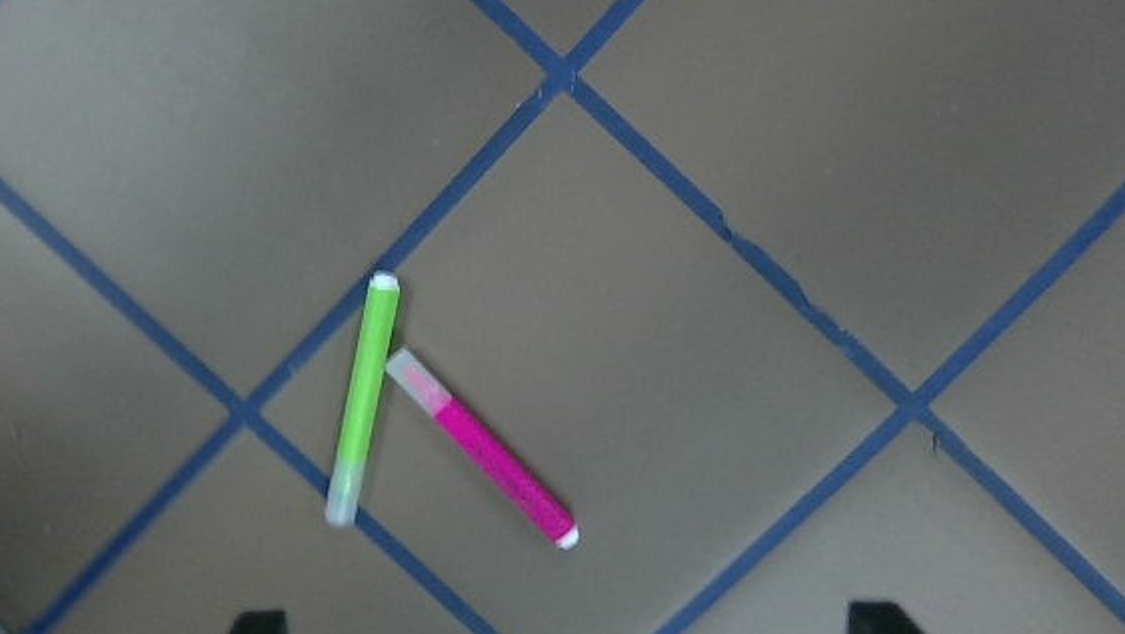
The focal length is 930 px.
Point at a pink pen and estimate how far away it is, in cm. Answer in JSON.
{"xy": [492, 455], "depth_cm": 47.0}
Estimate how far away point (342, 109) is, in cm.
46.2
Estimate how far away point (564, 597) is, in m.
0.49
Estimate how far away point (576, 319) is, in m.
0.47
